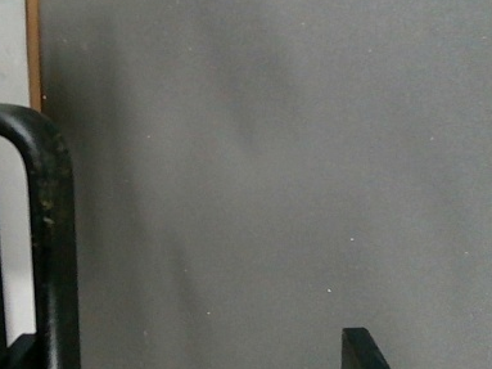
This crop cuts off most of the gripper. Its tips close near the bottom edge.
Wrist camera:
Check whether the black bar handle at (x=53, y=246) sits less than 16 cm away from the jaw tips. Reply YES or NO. YES
